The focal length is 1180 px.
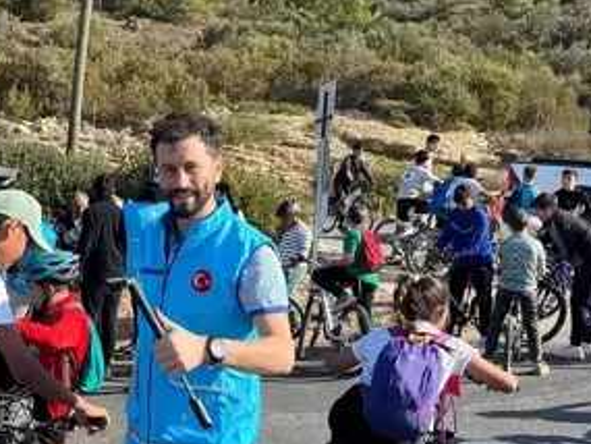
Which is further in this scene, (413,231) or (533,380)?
(413,231)

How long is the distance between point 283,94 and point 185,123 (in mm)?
27711

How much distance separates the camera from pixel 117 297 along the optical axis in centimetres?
1042

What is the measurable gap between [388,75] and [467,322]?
774 inches

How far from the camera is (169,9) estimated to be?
45896 millimetres

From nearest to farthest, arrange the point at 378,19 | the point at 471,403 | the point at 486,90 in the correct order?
the point at 471,403 → the point at 486,90 → the point at 378,19

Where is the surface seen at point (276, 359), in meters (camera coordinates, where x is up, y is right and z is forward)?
(-0.41, -0.06, 3.52)

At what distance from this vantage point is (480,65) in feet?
105

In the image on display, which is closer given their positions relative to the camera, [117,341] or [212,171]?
[212,171]

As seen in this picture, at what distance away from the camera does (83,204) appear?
1187cm

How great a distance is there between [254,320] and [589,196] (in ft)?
55.6

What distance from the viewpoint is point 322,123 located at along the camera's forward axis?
11909 mm

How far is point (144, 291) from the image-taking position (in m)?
3.64

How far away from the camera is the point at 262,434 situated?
28.1ft

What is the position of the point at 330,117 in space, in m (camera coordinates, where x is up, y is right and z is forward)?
(1.04, 0.34, 11.97)

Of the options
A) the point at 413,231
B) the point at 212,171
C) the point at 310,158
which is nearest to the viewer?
the point at 212,171

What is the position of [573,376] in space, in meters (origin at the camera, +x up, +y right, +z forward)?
(-1.39, 2.46, 10.87)

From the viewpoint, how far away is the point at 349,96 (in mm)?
30943

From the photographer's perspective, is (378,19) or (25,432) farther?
(378,19)

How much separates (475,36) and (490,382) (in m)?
37.5

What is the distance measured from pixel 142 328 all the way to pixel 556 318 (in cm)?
949

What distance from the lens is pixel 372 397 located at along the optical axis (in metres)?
4.75

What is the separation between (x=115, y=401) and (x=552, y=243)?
4816 mm
